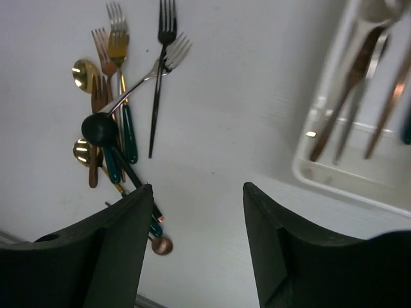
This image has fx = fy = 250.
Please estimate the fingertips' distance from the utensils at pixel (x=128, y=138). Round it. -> 23 cm
